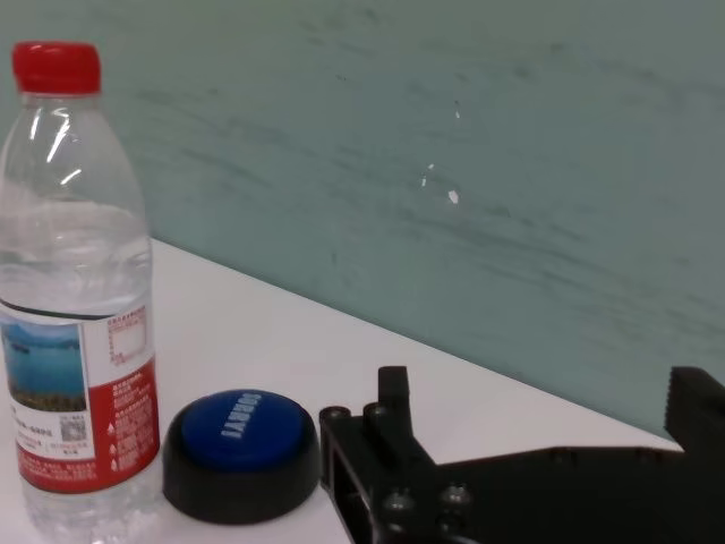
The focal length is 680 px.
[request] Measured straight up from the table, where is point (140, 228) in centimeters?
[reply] 15.4 cm
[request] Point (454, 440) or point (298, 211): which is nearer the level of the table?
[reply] point (454, 440)
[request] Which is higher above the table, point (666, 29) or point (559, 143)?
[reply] point (666, 29)
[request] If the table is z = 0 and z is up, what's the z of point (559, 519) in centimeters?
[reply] 18.6 cm
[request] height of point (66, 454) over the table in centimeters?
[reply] 6.0 cm
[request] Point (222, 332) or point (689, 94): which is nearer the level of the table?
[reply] point (222, 332)
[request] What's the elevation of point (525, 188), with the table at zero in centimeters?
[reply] 14.2 cm
